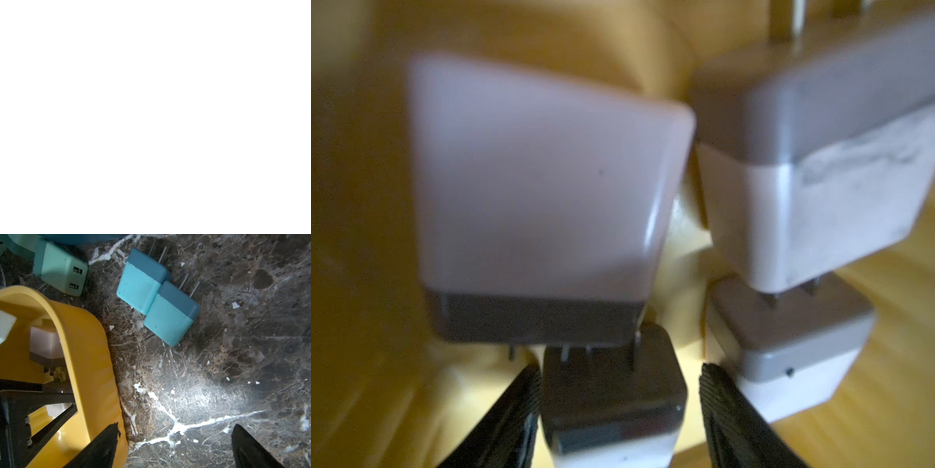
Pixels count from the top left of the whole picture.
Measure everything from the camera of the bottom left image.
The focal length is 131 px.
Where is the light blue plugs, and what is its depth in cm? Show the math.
Position in the image: (139, 287)
Edge pixels: (126, 261), (160, 286)
Size in pixels = √((160 − 126)² + (286 − 261)²) = 42 px
Physical size ≈ 4.0 cm
Depth = focal length × physical size ÷ size in pixels = 131 × 4.0 ÷ 42 = 12.5 cm
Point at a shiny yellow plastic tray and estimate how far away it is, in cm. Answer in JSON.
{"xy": [83, 347], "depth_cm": 11.9}
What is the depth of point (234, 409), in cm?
15.0
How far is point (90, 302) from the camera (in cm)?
17.4
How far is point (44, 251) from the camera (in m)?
0.146
